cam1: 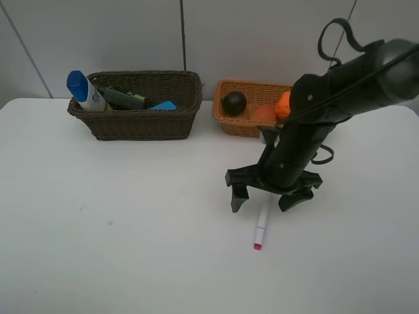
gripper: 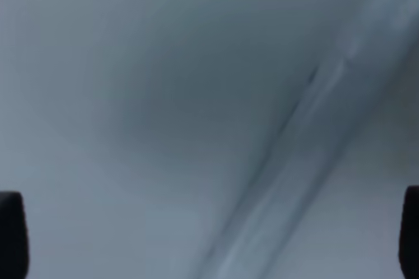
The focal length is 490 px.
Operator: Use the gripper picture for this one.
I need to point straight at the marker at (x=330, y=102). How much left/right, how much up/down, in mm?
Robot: Go 31 millimeters to the right and 20 millimeters up.
